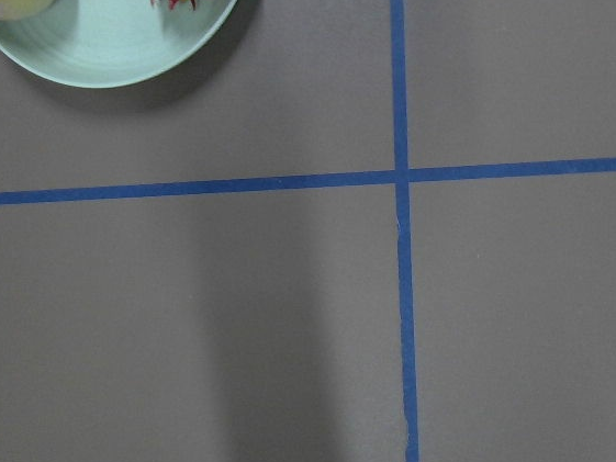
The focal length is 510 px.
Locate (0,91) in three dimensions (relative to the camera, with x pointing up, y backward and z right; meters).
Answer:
(0.113, -0.411, -0.248)

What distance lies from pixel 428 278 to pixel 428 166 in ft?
0.27

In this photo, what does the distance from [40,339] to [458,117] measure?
0.37m

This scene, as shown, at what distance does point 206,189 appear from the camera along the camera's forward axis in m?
0.39

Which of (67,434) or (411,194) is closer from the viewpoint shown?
(411,194)

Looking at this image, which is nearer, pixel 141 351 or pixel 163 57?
pixel 163 57

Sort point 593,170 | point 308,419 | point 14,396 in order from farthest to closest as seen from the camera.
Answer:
point 14,396
point 308,419
point 593,170

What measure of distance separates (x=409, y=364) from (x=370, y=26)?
25.5cm

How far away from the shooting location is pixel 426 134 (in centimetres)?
37.3

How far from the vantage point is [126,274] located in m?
0.41

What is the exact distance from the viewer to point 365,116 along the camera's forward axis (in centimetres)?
37.7

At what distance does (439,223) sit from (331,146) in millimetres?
100

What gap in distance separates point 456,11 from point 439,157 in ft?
0.35

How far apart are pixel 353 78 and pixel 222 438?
29.6 cm

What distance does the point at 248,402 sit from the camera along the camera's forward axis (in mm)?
398

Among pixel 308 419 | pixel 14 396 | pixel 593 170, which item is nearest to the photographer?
pixel 593 170

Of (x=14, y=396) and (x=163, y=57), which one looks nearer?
(x=163, y=57)

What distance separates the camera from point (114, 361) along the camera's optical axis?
410 mm

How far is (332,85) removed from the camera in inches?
14.93

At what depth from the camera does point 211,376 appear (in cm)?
40.1

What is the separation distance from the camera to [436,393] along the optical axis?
1.251 feet

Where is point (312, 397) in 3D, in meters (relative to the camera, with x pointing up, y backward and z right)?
(-0.128, -0.392, 0.003)

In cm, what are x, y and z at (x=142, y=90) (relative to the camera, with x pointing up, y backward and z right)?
(11.0, -39.6, -12.9)
